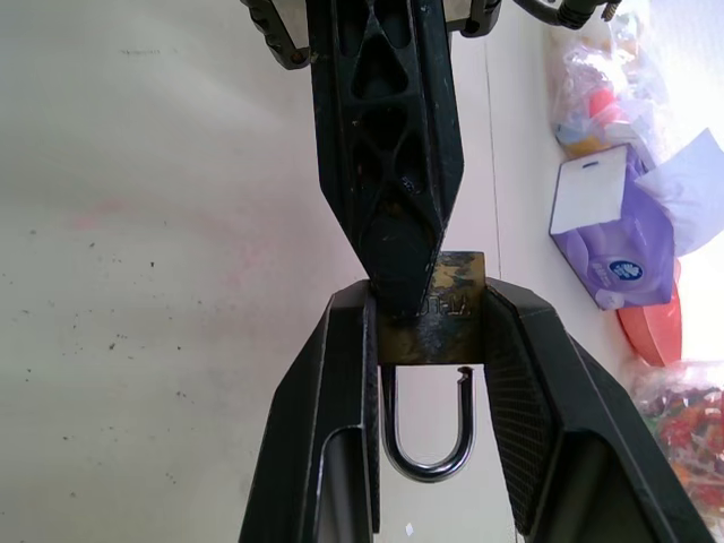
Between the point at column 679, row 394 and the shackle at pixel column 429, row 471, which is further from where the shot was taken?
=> point at column 679, row 394
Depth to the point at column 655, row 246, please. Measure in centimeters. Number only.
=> 34.7
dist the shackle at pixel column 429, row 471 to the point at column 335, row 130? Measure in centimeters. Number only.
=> 7.6
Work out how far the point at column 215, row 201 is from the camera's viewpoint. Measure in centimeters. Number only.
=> 15.8
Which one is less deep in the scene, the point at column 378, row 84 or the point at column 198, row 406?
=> point at column 378, row 84
